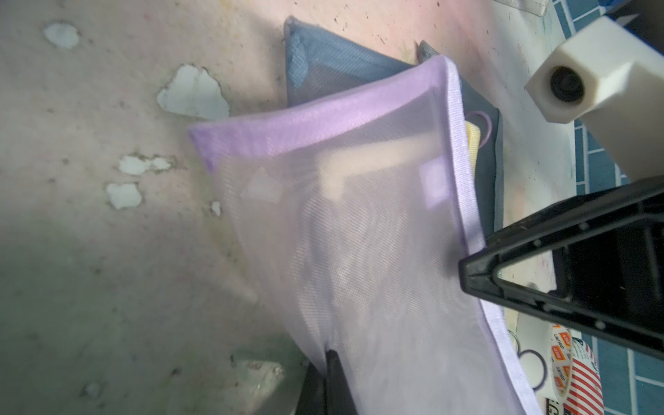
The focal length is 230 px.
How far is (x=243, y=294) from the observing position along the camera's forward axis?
0.083 metres

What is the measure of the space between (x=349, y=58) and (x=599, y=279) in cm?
15.4

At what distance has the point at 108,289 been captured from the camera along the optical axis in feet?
0.211

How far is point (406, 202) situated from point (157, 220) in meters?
0.101

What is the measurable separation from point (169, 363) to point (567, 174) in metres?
0.607

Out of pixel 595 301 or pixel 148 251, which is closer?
pixel 148 251

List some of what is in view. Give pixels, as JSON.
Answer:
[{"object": "pencil pouch", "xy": [341, 233]}]

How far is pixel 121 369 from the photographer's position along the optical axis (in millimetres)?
65

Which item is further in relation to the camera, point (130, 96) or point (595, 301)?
point (595, 301)

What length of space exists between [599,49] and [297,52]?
12.0cm

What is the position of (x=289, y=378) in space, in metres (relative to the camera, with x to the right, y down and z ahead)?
(-0.014, 0.057, 0.091)

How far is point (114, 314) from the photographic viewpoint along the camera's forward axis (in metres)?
0.065

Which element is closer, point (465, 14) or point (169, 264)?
point (169, 264)

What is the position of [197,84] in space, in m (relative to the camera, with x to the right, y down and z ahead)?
(-0.043, -0.043, 0.079)

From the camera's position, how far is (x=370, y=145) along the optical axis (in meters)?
0.107

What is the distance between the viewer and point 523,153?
274 millimetres

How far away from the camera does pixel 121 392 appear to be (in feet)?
0.211

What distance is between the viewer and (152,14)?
0.239 ft
